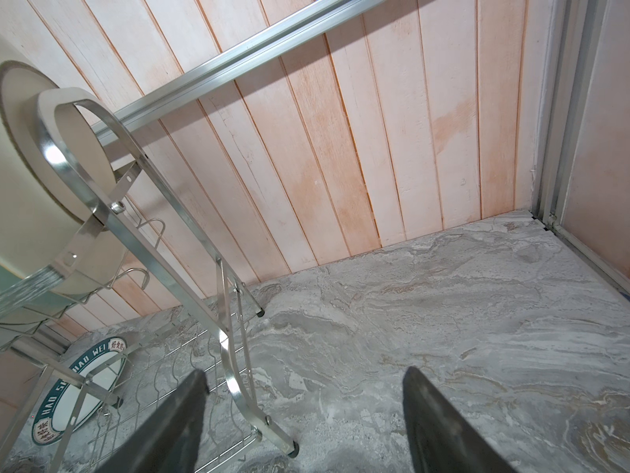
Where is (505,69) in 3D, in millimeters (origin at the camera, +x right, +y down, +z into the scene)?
(259, -212, 367)

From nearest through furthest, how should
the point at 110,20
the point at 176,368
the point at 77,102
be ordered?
the point at 77,102 < the point at 110,20 < the point at 176,368

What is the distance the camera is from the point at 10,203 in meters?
0.161

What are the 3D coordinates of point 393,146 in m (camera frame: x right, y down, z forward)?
(0.127, -0.137, 0.436)

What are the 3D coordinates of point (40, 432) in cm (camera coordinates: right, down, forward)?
(-53.9, 35.9, 50.2)

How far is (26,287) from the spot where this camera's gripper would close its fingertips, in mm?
177

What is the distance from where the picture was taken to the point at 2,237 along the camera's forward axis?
15.6 centimetres

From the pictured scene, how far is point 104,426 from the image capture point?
18.91 inches

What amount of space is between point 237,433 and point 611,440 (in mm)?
420

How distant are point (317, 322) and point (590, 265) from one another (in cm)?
40.5

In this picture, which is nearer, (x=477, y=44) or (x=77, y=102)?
(x=77, y=102)

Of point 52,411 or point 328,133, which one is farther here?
point 52,411

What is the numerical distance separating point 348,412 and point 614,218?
416 mm

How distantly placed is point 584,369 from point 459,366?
0.396ft

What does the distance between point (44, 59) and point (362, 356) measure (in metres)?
0.622

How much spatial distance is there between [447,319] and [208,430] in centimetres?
39.4

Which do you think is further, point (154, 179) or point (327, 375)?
point (327, 375)

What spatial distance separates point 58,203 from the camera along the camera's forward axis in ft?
0.614

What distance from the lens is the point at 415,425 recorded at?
0.088 metres

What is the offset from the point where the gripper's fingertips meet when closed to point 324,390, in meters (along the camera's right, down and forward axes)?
(0.015, 0.157, 0.288)

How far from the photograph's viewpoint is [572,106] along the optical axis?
0.350m

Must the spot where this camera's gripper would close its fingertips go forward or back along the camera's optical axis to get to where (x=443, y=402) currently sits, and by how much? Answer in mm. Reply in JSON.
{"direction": "back", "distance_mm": 20}

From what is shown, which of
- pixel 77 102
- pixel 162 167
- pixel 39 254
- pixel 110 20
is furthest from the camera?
pixel 162 167

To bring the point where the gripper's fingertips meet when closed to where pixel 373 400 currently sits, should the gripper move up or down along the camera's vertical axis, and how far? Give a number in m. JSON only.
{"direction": "down", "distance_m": 0.151}

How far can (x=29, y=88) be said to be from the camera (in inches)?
7.90

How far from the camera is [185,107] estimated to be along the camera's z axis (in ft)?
1.353

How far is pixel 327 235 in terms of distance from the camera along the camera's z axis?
0.533 metres
